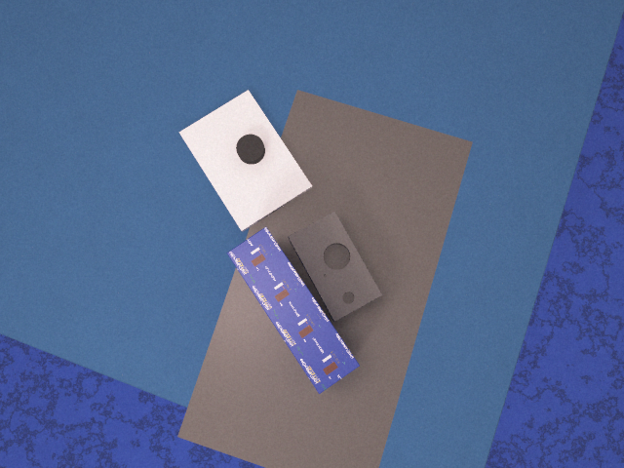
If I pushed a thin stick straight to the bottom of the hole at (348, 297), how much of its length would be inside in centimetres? 0.7
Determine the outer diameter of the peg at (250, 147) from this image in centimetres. 4.3
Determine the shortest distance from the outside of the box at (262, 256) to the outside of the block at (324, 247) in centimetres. 0.5
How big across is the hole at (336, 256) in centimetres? 3.8
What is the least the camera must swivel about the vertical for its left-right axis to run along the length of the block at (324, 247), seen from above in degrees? 61
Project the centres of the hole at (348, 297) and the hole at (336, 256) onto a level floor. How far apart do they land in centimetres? 6.0
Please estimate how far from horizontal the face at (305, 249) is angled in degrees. 0
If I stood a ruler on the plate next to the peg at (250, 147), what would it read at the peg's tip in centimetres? 1.8
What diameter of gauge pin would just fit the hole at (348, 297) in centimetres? 1.7
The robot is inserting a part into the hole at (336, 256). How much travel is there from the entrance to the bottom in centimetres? 1.3
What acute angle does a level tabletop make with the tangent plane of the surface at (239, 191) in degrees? 0
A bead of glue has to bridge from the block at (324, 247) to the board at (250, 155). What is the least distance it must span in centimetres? 5.3
